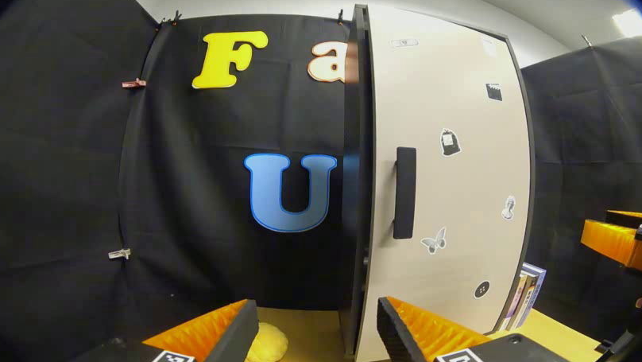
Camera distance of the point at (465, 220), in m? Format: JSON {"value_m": 0.388}
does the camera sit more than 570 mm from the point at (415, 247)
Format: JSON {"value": false}
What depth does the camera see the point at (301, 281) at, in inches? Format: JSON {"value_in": 34.8}
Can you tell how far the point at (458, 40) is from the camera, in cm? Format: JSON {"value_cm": 39.2}
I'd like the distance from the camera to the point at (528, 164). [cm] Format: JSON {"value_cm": 39.5}
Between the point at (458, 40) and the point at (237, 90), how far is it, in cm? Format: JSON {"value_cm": 77.1}
